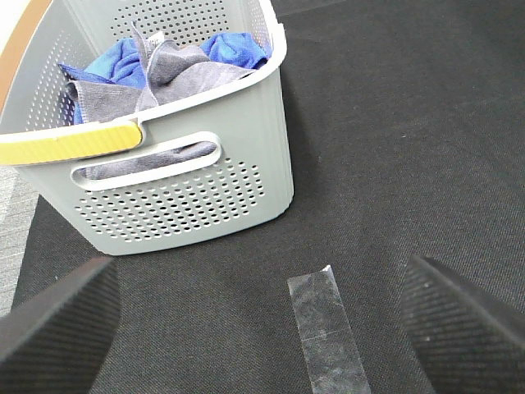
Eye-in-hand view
Q: If you cut the photo in half but wanted to keep the part of the towel at <176, 69>, which half would you keep, right or left?
A: Left.
Q: Would a gripper entering from the right border of the photo reach the towel at <176, 69> sooner than one entering from the left border?
A: No.
